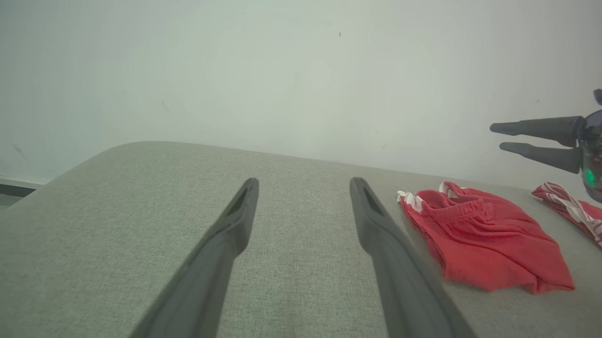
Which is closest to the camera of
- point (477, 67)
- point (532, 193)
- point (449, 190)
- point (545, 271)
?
point (545, 271)

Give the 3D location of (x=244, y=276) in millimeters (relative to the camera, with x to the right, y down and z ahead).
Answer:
(-53, 91, 209)

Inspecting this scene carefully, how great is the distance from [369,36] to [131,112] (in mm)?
620

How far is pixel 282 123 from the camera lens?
0.60 metres

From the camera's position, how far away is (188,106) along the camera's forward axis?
1.873 ft

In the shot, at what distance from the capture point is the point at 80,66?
1.704 feet

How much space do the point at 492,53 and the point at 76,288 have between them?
0.84m

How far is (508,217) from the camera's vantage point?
27.2 cm

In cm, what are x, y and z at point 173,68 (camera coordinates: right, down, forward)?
(-30.8, -26.5, 53.0)

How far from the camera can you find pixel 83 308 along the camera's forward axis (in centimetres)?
16.5

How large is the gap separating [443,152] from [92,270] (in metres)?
0.76

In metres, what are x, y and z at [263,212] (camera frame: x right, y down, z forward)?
(-0.049, 0.042, 0.284)

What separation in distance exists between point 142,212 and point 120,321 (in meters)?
0.13

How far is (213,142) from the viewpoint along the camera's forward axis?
2.021 ft

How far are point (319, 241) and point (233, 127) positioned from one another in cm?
44.8

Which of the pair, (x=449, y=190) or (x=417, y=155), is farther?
(x=417, y=155)

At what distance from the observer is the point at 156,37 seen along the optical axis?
0.50m

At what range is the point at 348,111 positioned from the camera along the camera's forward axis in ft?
1.92

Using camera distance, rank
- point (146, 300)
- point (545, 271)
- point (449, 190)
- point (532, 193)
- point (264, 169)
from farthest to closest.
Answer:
point (532, 193) > point (264, 169) > point (449, 190) > point (545, 271) > point (146, 300)

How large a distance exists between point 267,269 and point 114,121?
63.9 centimetres

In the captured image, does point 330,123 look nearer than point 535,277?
No

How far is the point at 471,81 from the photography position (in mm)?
559

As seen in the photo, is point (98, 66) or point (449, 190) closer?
point (449, 190)
